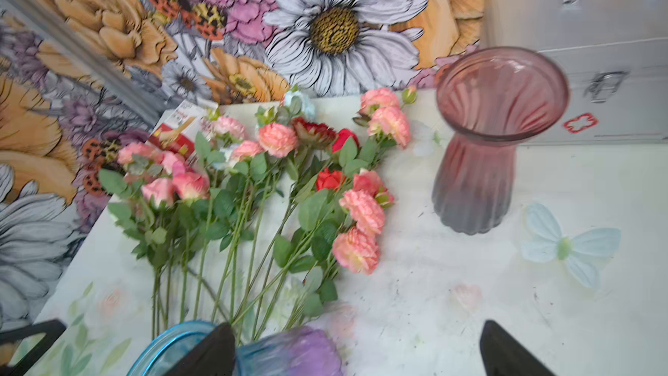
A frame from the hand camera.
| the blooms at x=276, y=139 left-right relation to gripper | left |
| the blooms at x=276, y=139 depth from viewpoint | 17.8 in |
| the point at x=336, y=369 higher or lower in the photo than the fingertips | lower |
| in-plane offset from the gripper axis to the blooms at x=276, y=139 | left: 5.7 in / down: 1.7 in |
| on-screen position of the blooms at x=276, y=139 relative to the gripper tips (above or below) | above |
